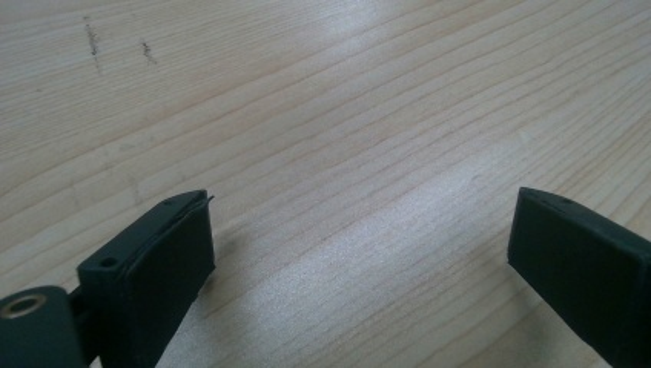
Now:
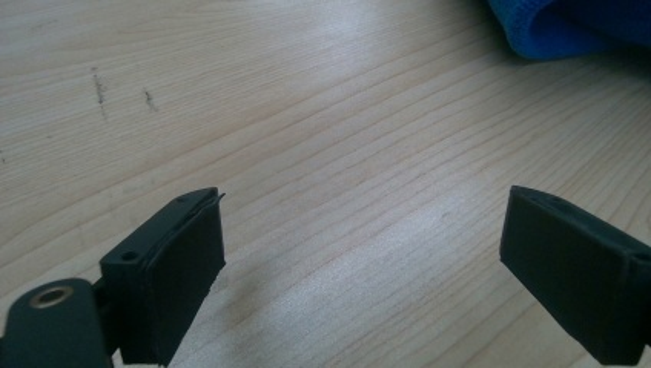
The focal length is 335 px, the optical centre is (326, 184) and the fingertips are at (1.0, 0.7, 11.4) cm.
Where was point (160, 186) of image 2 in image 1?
[160, 143]
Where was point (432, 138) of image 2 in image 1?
[460, 94]
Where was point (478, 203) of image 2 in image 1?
[512, 165]
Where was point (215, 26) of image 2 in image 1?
out of view
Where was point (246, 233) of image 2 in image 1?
[254, 195]
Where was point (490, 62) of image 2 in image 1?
[524, 13]
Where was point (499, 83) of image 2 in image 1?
[536, 35]
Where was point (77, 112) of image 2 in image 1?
[68, 64]
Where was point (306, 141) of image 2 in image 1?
[319, 97]
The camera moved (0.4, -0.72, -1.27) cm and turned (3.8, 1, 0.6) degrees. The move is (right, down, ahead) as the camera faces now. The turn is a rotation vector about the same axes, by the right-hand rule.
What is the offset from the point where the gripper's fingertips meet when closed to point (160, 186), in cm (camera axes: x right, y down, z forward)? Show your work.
In image 1: (160, 143)
Lens distortion: small
Without the rotation = (160, 143) rotated by (-3.8, -1, -0.6) degrees = (153, 167)
Parallax in y = 167 - 186 = -19 px
Pixels from centre = 167 - 184 = -17 px
Depth = (focal length · move down - pixels from centre · move ahead) / parallax = (335 · (-0.72) - (-17) · (-1.27)) / (-19) = (-241.2 - 21.59) / (-19) = -262.79 / (-19) = 13.8 cm
Right of the camera = (x - centre x) · depth / focal length = (160 - 326) · 13.8 / 335 = -6.8 cm
Down from the camera = (y - centre y) · depth / focal length = (186 - 184) · 13.8 / 335 = 0.1 cm
Offset = (right, down, depth) - fingertips = (-6.8, 0.1, 13.8) - (1.0, 0.7, 11.4) = (-7.8, -0.6, 2.4) cm
If I closed now, would that point be between the fingertips? no
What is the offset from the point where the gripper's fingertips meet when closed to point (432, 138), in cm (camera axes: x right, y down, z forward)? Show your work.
In image 1: (460, 94)
Lens distortion: small
Without the rotation = (460, 94) rotated by (-3.8, -1, -0.6) degrees = (450, 117)
Parallax in y = 117 - 138 = -21 px
Pixels from centre = 117 - 184 = -67 px
Depth = (focal length · move down - pixels from centre · move ahead) / parallax = (335 · (-0.72) - (-67) · (-1.27)) / (-21) = (-241.2 - 85.09) / (-21) = -326.29 / (-21) = 15.5 cm
Right of the camera = (x - centre x) · depth / focal length = (432 - 326) · 15.5 / 335 = 4.9 cm
Down from the camera = (y - centre y) · depth / focal length = (138 - 184) · 15.5 / 335 = -2.1 cm
Offset = (right, down, depth) - fingertips = (4.9, -2.1, 15.5) - (1.0, 0.7, 11.4) = (3.9, -2.8, 4.1) cm
If I closed now, would that point be between the fingertips? no
